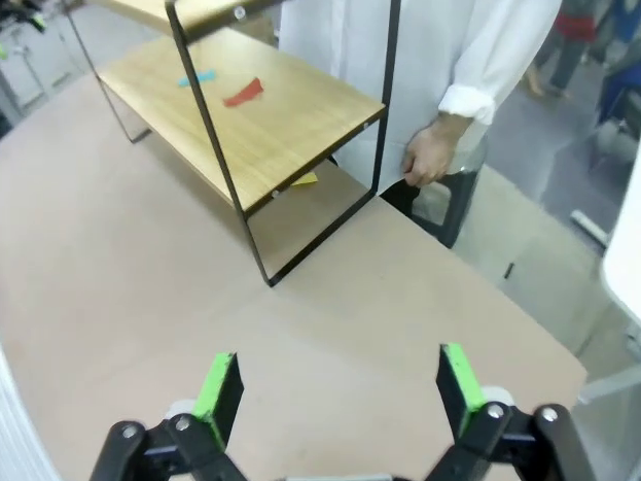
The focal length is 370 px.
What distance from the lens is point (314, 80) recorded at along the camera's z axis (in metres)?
0.420

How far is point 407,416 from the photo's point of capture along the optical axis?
0.376 meters

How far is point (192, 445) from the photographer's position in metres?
0.082

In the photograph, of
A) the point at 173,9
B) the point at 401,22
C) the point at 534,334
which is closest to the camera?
the point at 173,9

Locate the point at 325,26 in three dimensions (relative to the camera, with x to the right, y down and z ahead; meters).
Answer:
(0.008, -0.361, 0.554)

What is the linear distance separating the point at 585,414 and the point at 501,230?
2.746 feet

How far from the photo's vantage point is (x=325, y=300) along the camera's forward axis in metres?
0.453

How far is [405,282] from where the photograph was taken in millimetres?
463

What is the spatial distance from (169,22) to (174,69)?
0.339m

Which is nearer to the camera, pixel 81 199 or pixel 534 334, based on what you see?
pixel 534 334

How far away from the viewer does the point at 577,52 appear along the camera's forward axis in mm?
1608

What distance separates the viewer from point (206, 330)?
1.430 feet

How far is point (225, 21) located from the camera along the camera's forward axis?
0.600 feet

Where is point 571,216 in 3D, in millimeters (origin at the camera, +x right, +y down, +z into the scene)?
(1194, -122, 1481)

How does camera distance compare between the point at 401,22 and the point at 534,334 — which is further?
the point at 401,22

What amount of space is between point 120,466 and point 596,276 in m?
1.773

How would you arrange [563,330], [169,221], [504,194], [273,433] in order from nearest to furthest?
[273,433] < [169,221] < [563,330] < [504,194]

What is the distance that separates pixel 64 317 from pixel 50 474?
23.2cm

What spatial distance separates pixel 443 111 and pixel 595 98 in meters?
2.342

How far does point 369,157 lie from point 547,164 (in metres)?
1.474

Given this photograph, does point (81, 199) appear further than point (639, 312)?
Yes

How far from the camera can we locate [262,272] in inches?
16.90

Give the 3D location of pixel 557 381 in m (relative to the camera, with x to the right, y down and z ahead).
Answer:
(0.303, 0.178, 0.382)
